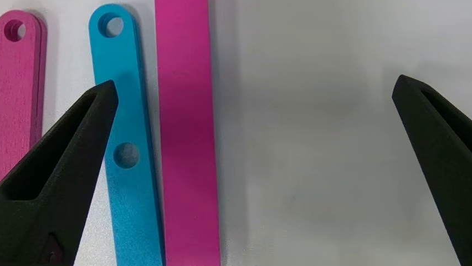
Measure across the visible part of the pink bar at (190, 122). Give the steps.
Actual size ≈ 2.0 cm
Endpoints: (160, 124), (213, 121)
Size in the image = √((213 − 160)² + (124 − 121)²) = 53 px
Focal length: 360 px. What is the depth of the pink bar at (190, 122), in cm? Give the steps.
Distance from the camera = focal length × actual size ÷ size in the image = 360 × 2.0 ÷ 53 = 13.6 cm
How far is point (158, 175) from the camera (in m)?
0.14
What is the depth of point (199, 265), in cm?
13.0
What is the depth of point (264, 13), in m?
0.14
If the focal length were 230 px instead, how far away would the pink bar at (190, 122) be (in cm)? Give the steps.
Distance from the camera = focal length × actual size ÷ size in the image = 230 × 2.0 ÷ 53 = 8.7 cm
